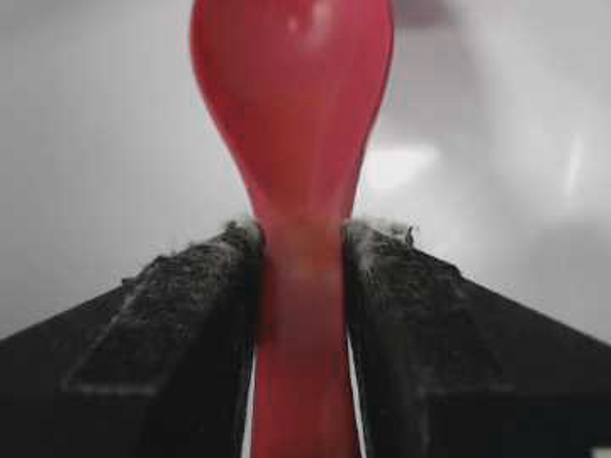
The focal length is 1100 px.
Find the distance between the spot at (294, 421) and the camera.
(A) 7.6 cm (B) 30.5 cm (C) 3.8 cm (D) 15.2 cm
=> (D) 15.2 cm
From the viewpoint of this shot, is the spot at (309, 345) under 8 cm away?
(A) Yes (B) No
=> (B) No
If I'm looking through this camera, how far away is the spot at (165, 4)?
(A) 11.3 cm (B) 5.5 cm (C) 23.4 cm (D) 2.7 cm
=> (C) 23.4 cm
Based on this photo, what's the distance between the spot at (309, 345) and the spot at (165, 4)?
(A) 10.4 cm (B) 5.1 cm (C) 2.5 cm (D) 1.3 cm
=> (A) 10.4 cm
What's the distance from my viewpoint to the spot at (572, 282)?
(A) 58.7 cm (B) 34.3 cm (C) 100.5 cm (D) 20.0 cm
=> (D) 20.0 cm
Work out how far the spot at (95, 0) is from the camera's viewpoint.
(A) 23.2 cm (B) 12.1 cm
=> (A) 23.2 cm
